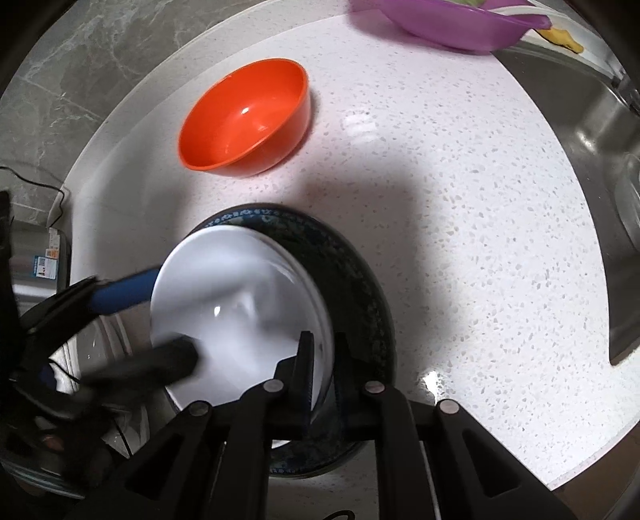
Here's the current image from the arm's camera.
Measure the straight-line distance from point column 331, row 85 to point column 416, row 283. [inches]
7 inches
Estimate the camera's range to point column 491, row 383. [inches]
4 inches
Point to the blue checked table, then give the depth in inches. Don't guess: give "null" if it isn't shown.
null
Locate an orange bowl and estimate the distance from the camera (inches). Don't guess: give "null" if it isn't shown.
column 248, row 120, 8 inches
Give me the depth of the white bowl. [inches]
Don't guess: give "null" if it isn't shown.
6 inches
